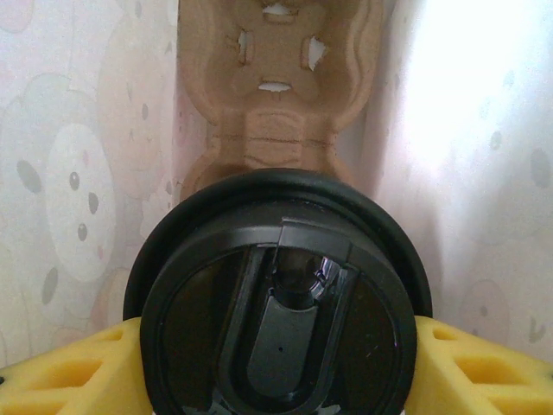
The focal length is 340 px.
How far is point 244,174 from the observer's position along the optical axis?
90mm

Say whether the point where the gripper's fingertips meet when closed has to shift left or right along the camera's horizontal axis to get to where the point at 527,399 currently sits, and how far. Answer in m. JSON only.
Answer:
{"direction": "right", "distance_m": 0.042}

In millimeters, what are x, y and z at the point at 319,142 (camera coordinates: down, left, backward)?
(-40, -25, -196)

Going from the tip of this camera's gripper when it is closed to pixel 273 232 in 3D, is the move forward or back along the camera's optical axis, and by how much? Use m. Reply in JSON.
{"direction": "back", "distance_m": 0.021}

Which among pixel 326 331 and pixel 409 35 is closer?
pixel 326 331

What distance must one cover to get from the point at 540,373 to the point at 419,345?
23 millimetres

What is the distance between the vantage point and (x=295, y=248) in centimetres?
7.3

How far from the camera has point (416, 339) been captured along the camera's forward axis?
8.1 cm

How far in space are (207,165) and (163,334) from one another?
12.8 centimetres

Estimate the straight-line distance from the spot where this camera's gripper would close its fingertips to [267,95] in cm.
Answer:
15.9

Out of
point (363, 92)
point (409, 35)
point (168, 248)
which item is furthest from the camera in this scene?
point (363, 92)

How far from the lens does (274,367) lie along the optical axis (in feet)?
0.263

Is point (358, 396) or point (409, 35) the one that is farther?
point (409, 35)

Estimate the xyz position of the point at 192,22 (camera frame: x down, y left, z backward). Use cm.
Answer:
(-9.7, 4.3, -17.3)

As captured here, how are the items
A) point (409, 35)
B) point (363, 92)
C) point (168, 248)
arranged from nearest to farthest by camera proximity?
point (168, 248)
point (409, 35)
point (363, 92)

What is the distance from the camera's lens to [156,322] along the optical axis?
0.077m

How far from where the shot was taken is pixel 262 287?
0.077 m

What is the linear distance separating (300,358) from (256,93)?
0.564ft

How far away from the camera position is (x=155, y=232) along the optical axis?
3.60 inches

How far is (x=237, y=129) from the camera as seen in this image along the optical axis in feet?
0.636

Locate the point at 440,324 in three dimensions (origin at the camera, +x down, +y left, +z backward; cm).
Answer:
(2.9, -4.2, -8.6)

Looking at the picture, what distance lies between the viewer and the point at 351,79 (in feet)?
0.613

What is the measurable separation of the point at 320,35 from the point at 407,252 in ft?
0.547

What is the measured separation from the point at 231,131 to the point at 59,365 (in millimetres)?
147

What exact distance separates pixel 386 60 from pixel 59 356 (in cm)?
19.1

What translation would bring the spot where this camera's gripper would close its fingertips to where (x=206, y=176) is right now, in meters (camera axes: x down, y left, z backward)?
(-0.055, 0.041, -0.102)
